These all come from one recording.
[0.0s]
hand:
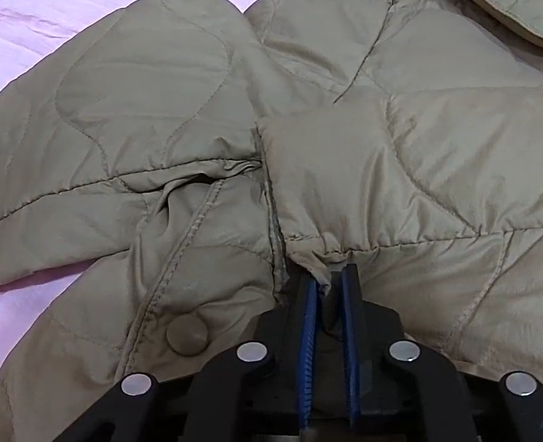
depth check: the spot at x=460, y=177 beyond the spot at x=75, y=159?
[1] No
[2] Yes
1
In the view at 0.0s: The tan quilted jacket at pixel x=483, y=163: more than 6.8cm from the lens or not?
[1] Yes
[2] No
1
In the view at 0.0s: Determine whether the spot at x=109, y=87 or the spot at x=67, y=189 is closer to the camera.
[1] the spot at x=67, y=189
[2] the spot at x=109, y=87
1
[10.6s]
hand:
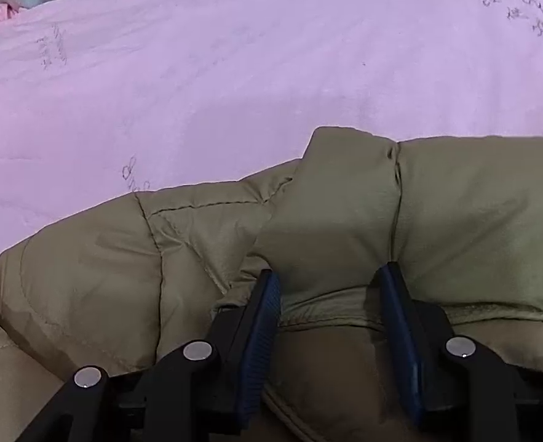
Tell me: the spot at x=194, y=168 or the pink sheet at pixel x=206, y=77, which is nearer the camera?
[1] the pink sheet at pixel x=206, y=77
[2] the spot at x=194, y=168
2
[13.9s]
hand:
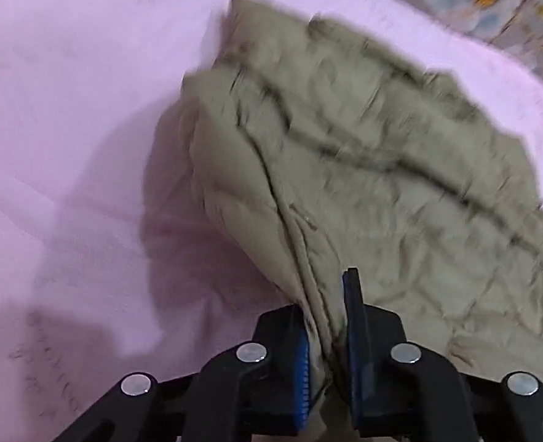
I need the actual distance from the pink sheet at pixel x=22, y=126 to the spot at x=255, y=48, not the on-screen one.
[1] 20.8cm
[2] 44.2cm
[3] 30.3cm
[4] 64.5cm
1
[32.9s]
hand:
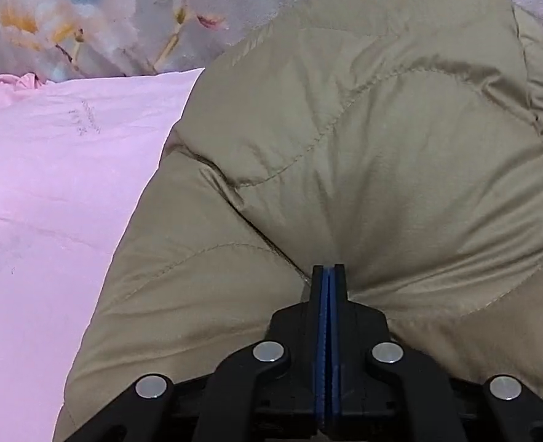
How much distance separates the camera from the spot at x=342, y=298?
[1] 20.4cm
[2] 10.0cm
2
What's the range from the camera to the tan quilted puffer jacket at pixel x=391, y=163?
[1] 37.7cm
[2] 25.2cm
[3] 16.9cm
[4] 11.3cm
4
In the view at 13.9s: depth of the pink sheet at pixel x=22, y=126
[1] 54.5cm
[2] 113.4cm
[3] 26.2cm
3
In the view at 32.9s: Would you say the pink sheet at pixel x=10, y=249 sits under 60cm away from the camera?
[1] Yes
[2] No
1
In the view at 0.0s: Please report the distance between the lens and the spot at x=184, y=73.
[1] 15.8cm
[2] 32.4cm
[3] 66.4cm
1
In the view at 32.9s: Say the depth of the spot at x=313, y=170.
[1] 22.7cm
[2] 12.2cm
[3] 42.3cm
2
